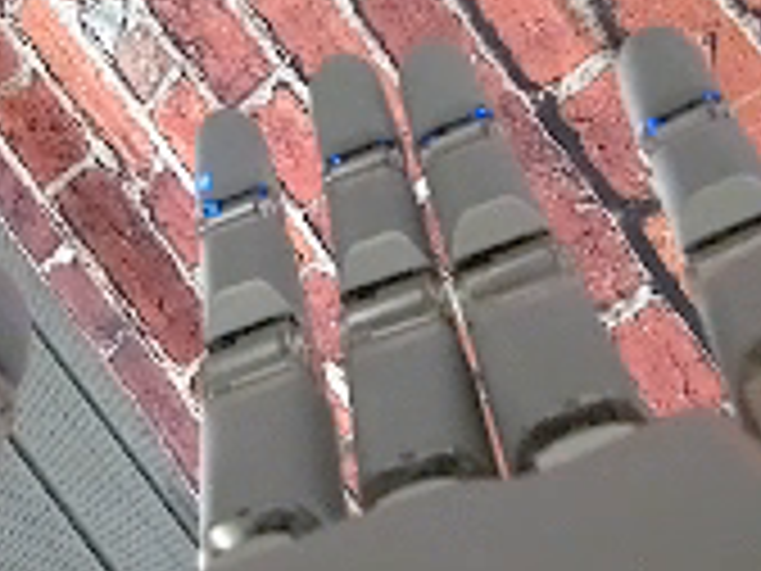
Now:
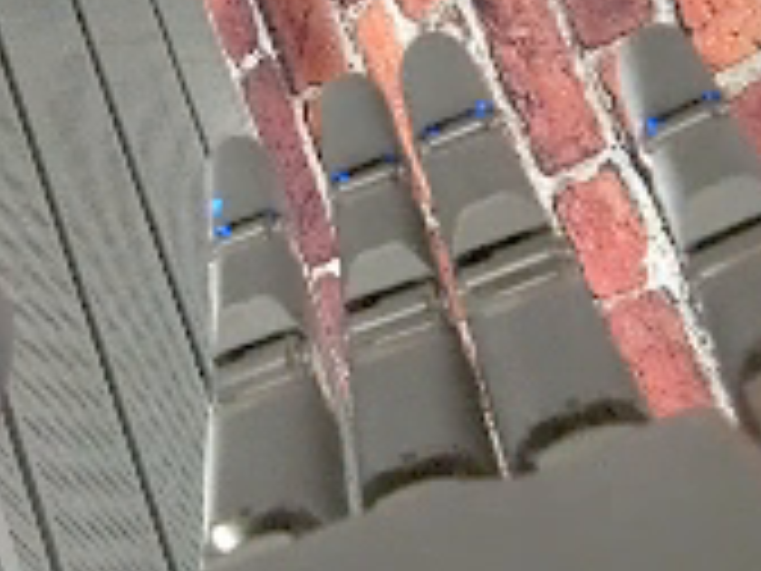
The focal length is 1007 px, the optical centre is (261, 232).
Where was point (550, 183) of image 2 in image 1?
[245, 115]
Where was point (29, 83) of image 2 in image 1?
out of view
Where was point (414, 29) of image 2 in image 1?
[74, 7]
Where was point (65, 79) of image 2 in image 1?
out of view
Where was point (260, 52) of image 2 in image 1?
out of view
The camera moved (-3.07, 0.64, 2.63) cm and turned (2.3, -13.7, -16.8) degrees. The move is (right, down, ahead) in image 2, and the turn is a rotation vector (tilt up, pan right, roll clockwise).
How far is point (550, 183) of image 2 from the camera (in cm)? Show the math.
In image 1: (245, 115)
Lens distortion: small, but non-square pixels can throw off triangulation
Depth by eye ≈ 76.7 cm
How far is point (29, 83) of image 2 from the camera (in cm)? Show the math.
In image 1: out of view, so can't triangulate
Depth by eye ≈ 172.2 cm
